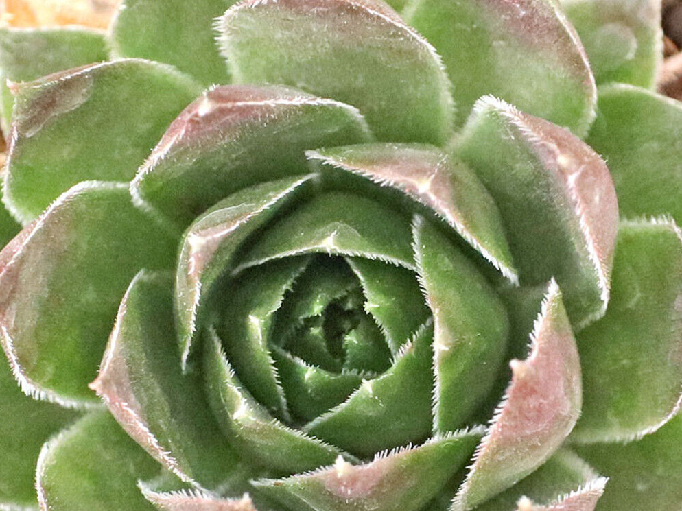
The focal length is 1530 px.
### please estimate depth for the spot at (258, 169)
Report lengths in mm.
Approx. 132 millimeters.

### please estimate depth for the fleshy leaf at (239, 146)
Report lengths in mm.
Approx. 128 millimeters.

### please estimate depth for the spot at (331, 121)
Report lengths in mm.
Approx. 130 millimeters.

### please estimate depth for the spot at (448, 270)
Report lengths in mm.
Approx. 125 millimeters.

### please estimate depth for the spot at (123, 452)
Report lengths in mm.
Approx. 134 millimeters.

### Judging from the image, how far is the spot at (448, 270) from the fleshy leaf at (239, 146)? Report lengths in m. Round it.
Approx. 0.02 meters.

